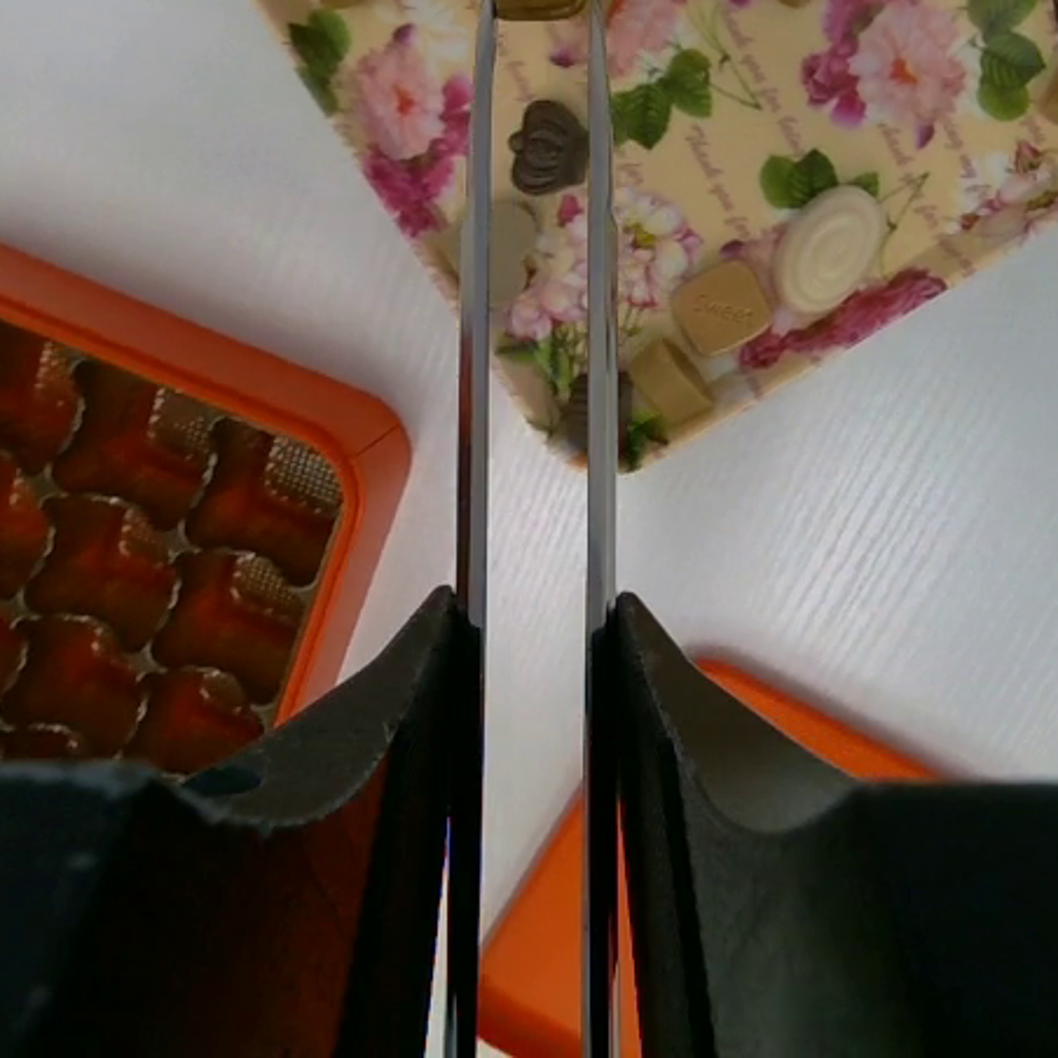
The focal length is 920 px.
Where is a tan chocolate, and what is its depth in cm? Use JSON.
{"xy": [719, 307], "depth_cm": 26.6}
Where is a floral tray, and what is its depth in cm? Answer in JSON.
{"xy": [890, 87], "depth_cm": 25.4}
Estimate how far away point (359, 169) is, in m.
0.262
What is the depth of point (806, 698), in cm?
31.0
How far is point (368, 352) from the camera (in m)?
0.294
